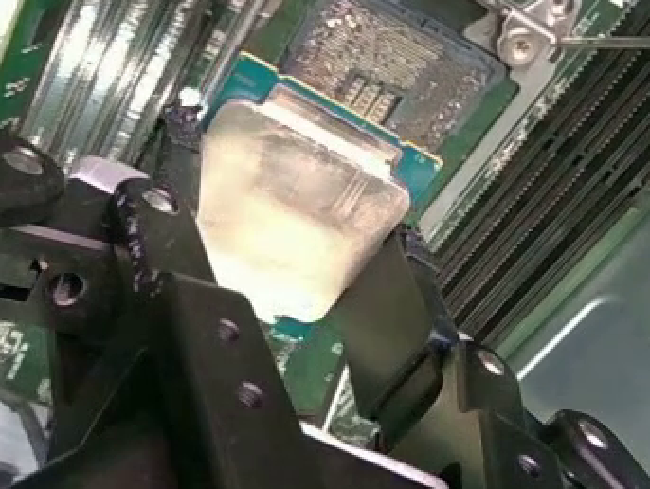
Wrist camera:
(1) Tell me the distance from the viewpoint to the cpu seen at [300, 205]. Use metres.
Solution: about 0.145 m
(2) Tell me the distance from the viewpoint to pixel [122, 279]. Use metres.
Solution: about 0.100 m
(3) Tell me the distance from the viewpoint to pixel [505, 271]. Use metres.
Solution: about 0.231 m
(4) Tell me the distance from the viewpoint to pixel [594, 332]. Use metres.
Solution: about 0.230 m
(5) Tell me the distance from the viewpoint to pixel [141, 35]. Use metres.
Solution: about 0.181 m
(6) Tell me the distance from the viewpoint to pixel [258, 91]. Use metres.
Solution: about 0.136 m
